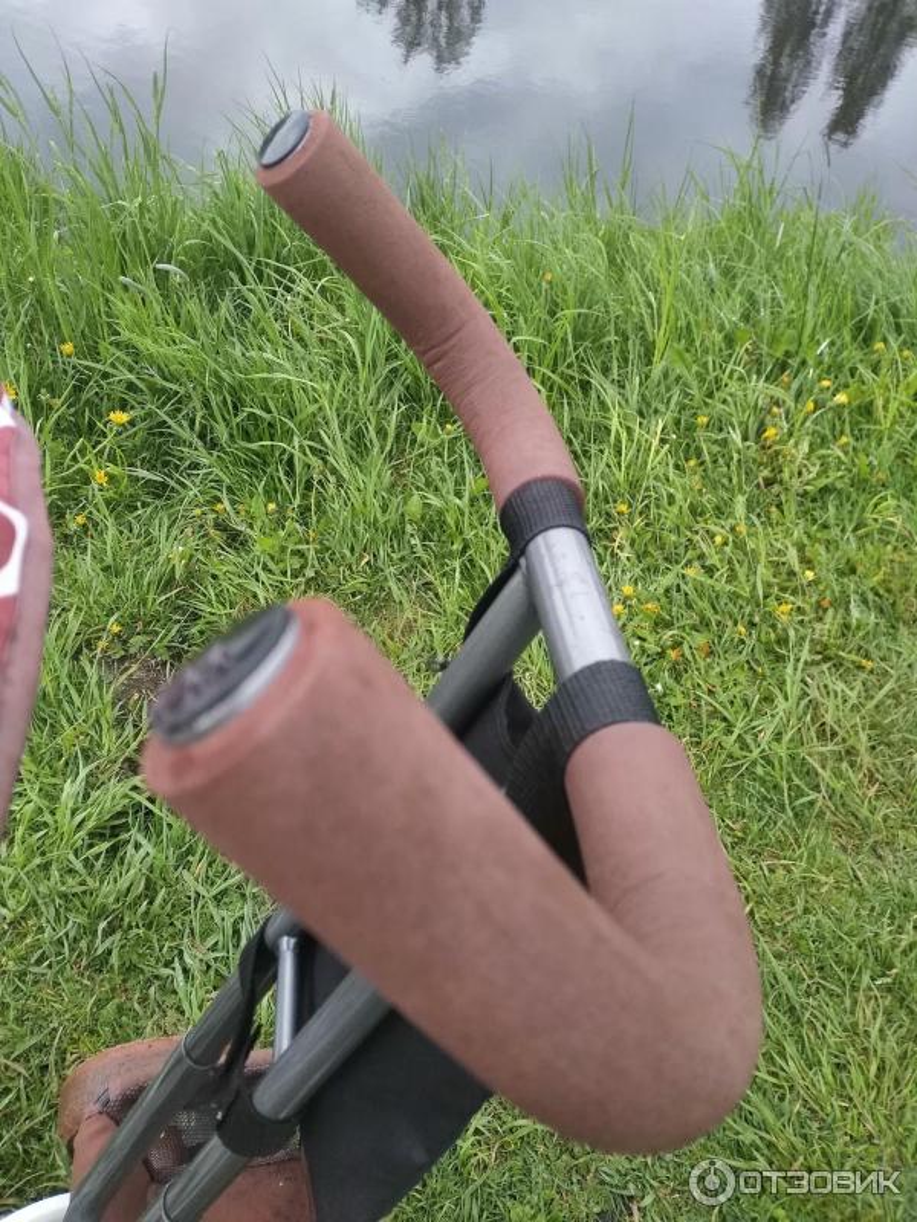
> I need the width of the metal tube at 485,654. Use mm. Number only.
17
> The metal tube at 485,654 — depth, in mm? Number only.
478
